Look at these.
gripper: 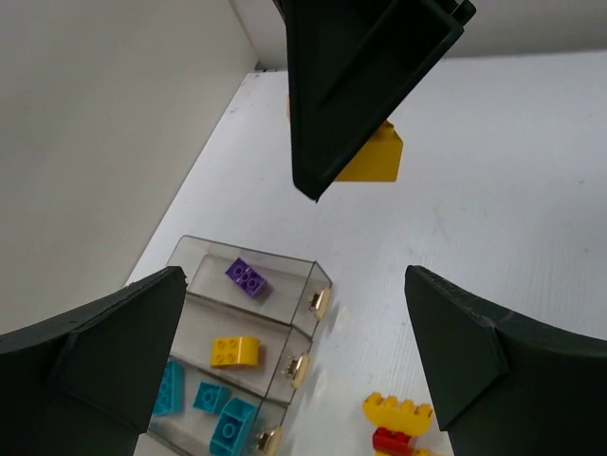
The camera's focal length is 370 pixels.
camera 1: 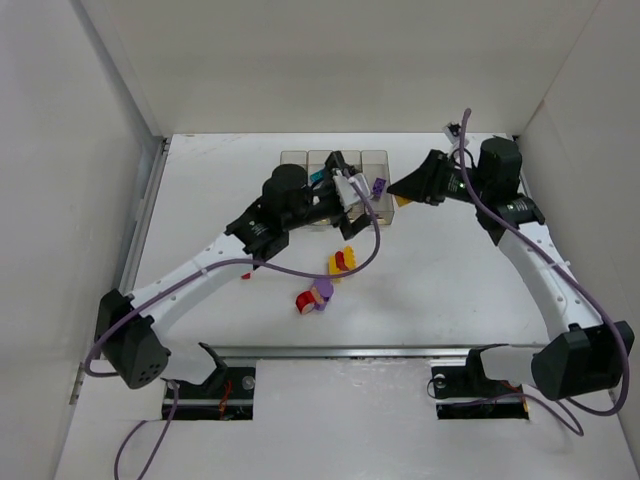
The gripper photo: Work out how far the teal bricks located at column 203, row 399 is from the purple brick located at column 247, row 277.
16.2 cm
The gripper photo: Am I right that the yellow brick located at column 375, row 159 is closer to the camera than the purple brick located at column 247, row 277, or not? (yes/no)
Yes
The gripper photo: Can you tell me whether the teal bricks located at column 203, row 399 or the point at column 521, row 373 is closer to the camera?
The point at column 521, row 373
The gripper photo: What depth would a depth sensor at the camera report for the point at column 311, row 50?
14.0 cm
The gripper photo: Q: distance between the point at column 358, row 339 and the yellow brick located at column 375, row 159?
31.9 cm
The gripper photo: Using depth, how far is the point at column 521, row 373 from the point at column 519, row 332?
1.2 cm
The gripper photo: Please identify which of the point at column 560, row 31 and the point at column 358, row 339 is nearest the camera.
The point at column 358, row 339
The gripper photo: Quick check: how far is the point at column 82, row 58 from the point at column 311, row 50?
50.5 cm
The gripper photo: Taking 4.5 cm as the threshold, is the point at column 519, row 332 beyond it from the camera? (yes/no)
Yes
